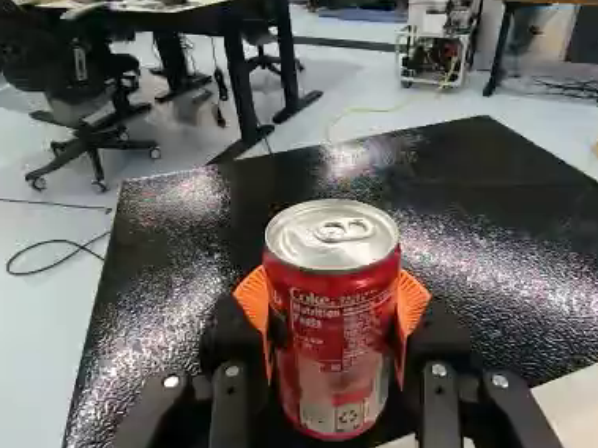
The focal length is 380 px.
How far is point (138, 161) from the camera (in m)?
2.080
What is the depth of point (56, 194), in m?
1.837
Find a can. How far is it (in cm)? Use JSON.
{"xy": [330, 257], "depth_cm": 14.7}
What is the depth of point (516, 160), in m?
0.418
